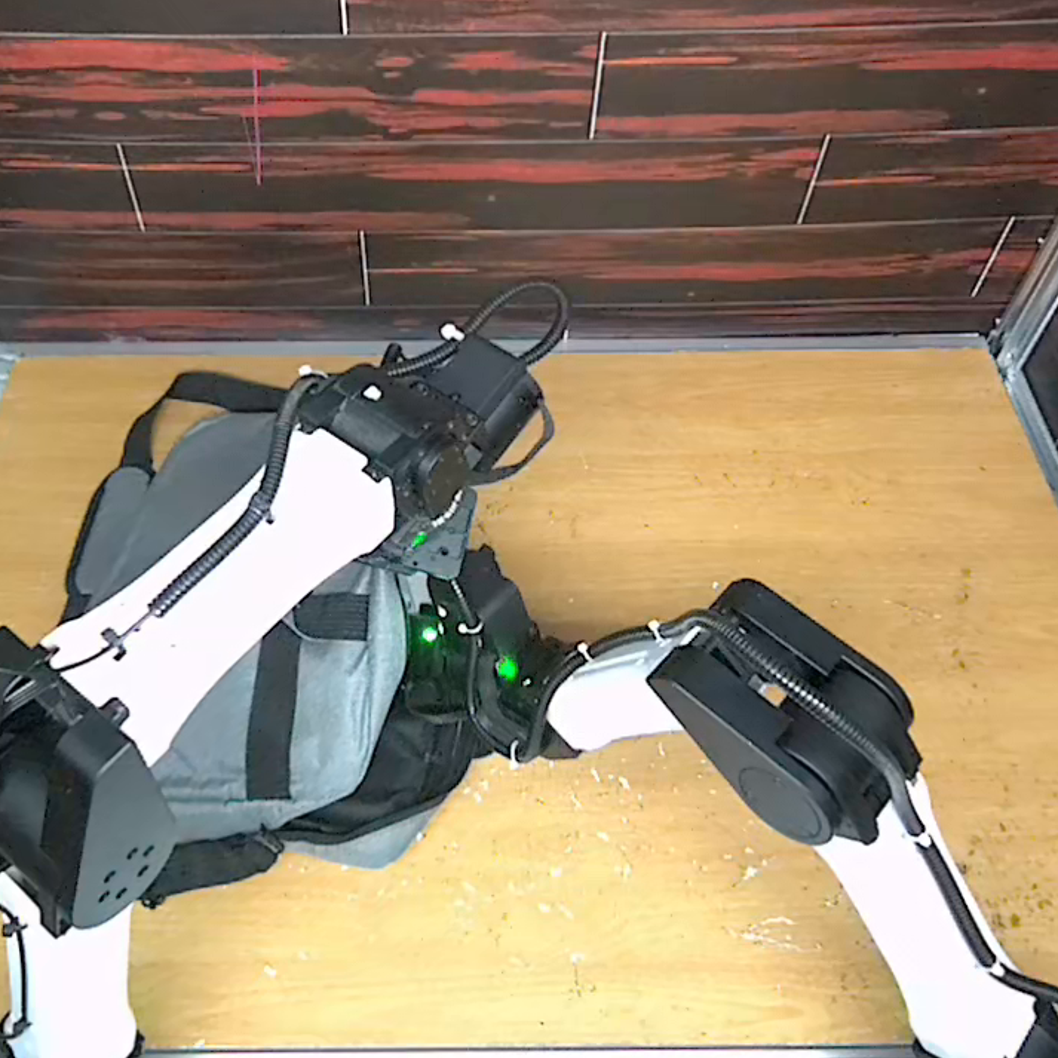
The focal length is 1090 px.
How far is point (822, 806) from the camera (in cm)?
57.0
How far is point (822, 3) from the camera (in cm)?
93.7
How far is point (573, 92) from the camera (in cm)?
99.5
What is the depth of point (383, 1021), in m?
0.801
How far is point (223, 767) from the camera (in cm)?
80.3
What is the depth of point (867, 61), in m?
0.978
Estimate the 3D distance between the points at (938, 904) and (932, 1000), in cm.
7.2
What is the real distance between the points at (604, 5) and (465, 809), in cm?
68.8
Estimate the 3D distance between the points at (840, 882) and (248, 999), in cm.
44.3
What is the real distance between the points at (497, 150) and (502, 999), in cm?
73.0
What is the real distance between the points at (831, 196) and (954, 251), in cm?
17.7
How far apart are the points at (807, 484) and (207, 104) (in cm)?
69.4
